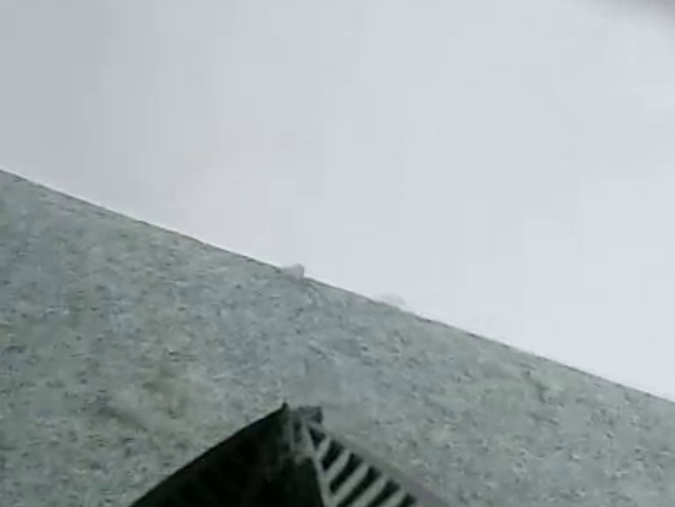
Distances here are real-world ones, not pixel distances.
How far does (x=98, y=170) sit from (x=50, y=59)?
2.51 inches

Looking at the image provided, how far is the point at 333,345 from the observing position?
0.419 meters

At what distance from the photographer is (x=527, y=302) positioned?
1.568ft

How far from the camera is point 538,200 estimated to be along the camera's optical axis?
45.4 cm

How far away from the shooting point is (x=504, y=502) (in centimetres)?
34.9

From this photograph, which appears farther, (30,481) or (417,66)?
(417,66)

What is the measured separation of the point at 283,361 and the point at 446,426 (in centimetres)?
8.6

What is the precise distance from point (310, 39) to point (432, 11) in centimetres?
6.4

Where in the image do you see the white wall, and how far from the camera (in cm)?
(467, 110), 43.7 cm

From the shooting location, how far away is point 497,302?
1.572 ft

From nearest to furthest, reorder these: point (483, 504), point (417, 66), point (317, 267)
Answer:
point (483, 504) → point (417, 66) → point (317, 267)

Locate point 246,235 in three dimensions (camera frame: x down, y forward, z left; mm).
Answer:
(-10, 473, 54)

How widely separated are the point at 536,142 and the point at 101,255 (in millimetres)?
241

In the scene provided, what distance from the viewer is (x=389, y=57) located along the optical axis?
1.408 ft

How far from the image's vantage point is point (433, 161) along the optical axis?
449 mm

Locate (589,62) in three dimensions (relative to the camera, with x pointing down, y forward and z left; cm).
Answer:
(-9.7, 42.4, -12.9)

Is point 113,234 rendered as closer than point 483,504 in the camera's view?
No

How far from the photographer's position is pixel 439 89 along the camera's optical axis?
43.3 centimetres
